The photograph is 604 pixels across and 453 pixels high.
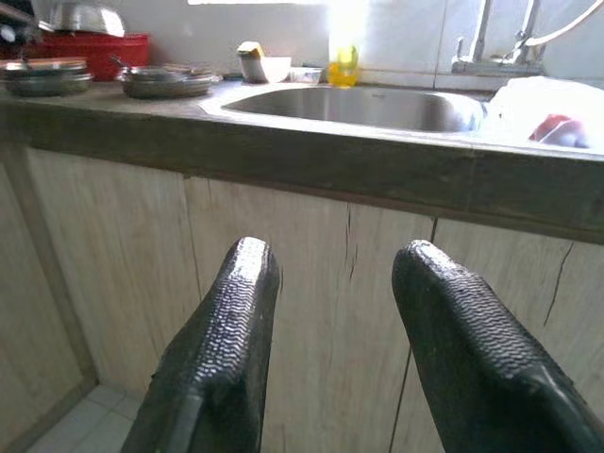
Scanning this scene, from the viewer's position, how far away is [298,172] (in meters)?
0.493

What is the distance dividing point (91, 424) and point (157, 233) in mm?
640

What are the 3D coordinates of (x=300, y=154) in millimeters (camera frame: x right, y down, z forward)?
(-1, -86, 481)

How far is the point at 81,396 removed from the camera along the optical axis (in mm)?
1028

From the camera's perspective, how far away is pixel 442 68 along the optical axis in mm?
879

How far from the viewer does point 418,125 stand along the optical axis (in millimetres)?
876

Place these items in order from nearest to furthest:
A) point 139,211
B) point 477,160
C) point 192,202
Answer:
point 477,160, point 192,202, point 139,211

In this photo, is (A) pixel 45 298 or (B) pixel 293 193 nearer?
(B) pixel 293 193

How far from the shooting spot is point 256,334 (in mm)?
66

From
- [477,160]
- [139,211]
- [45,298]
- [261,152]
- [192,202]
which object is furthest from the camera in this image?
[45,298]

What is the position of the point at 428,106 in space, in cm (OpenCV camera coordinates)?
(28.3, -25.9, 84.9)

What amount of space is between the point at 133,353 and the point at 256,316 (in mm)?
1000

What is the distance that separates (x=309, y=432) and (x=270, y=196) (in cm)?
51.1

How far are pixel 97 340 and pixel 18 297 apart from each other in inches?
8.63

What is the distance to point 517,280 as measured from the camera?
449mm

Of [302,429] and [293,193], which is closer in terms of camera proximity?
[293,193]

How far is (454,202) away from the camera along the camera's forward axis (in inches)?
16.95

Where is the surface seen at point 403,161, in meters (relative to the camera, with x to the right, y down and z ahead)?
(0.115, -0.068, 0.432)

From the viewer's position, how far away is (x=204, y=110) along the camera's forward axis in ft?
1.922

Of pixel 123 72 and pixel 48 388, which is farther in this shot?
pixel 48 388

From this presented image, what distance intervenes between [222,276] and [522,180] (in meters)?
0.400

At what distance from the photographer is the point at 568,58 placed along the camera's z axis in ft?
2.558

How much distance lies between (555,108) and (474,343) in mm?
592
